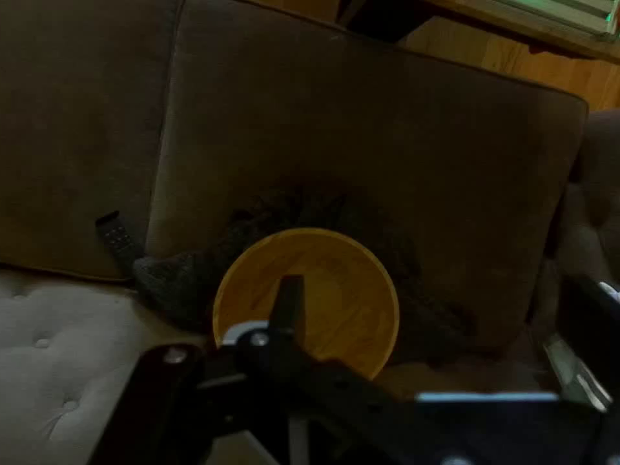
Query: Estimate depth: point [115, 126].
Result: approx. 833mm
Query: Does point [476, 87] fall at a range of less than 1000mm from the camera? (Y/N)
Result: Y
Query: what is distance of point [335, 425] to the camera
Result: approx. 83mm
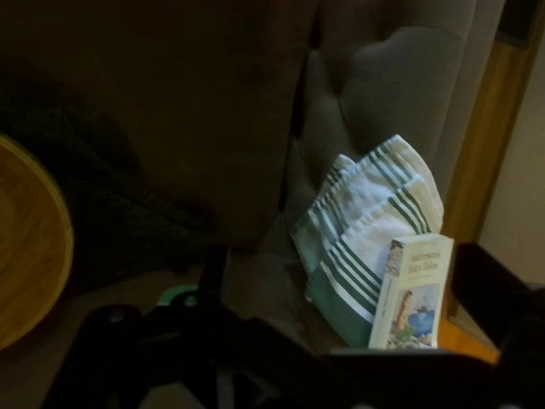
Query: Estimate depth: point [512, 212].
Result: approx. 1623mm
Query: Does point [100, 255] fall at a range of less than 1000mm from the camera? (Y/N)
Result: Y
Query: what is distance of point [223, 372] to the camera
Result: approx. 94mm
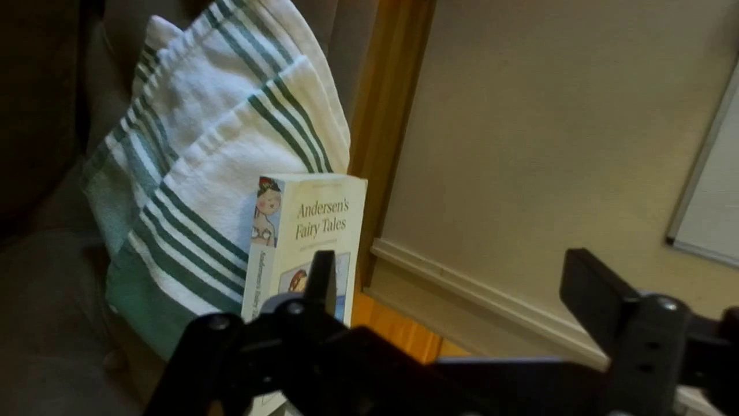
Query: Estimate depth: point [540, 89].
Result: approx. 1244mm
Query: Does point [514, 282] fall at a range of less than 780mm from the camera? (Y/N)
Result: N
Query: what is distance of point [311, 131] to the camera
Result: approx. 344mm
